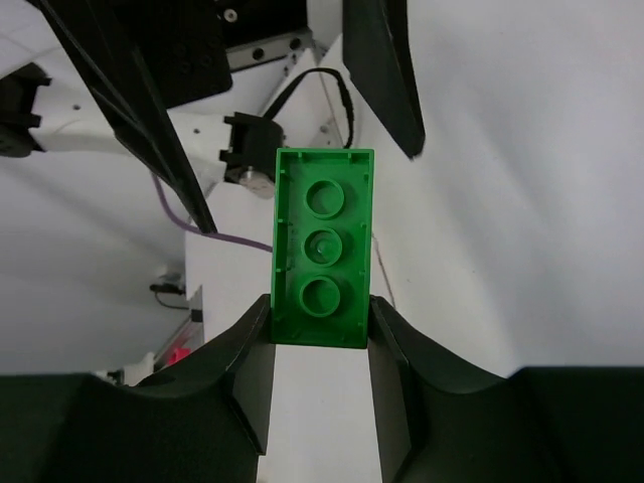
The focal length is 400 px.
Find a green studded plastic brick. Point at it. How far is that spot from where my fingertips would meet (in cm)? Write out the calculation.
Where the fingertips would meet: at (321, 304), depth ~ 14.9 cm
Green studded plastic brick: at (325, 185), depth ~ 13.1 cm
Ahead = object depth - fingertip depth = 13.1 - 14.9 = -1.8 cm
Right of the fingertips ~ 0.2 cm
Down from the fingertips ~ -4.2 cm
Distance = sqrt(ahead**2 + right**2 + down**2) = sqrt((-1.8)**2 + 0.2**2 + (-4.2)**2) = 4.6 cm
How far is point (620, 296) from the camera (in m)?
0.270
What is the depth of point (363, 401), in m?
0.435
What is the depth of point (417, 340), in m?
0.098
